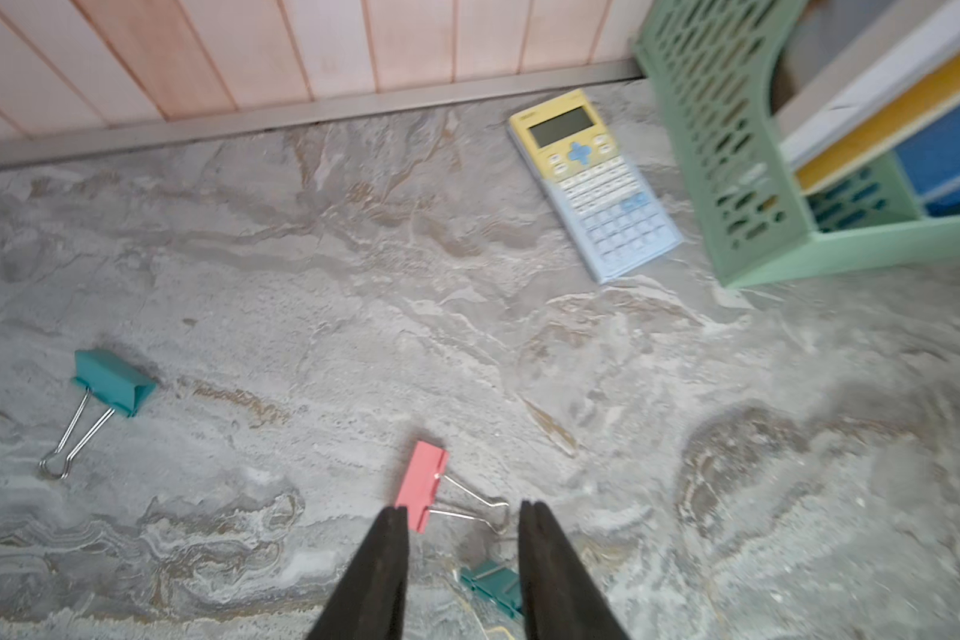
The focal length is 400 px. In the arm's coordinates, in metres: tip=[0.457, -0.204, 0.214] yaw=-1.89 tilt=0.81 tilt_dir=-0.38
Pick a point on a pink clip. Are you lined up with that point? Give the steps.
Pink clip: at (421, 483)
Going straight down, the gripper lands at: (448, 466)
Offset right in the image ≈ -0.018 m
Offset up in the image ≈ -0.010 m
Image right, in the arm's axes = (cos(yaw), sin(yaw)) = (cos(-1.89), sin(-1.89)) = (-0.314, -0.949)
Image up, in the arm's axes = (-sin(yaw), cos(yaw)) = (0.949, -0.314)
Move = offset right * image right + offset up * image up = -0.018 * (-0.314, -0.949) + (-0.010) * (0.949, -0.314) = (-0.004, 0.020) m
Target = tip + move = (0.457, -0.204) + (-0.004, 0.020) = (0.453, -0.184) m
Length of the move = sqrt((-0.004)^2 + 0.020^2) = 0.02040 m
Lined up (within 0.02 m)? 0.02040 >= 0.02, so no
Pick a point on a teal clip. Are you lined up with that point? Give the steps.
Teal clip: at (492, 586)
Going straight down, the gripper lands at: (448, 466)
Offset right in the image ≈ 0.027 m
Offset up in the image ≈ -0.063 m
Image right, in the arm's axes = (cos(yaw), sin(yaw)) = (cos(-1.89), sin(-1.89)) = (-0.314, -0.949)
Image up, in the arm's axes = (-sin(yaw), cos(yaw)) = (0.949, -0.314)
Move = offset right * image right + offset up * image up = 0.027 * (-0.314, -0.949) + (-0.063) * (0.949, -0.314) = (-0.068, -0.006) m
Target = tip + move = (0.457, -0.204) + (-0.068, -0.006) = (0.389, -0.210) m
Length of the move = sqrt((-0.068)^2 + (-0.006)^2) = 0.068 m
Lined up (within 0.02 m)? 0.068 >= 0.02, so no
